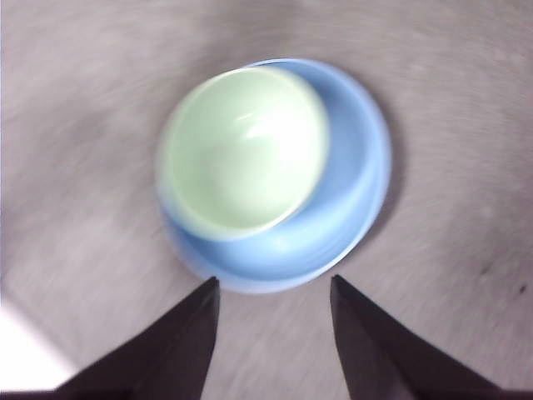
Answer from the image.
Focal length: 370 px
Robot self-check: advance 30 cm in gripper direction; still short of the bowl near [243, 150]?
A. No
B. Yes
A
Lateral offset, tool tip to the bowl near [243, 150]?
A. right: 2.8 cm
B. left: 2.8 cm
B
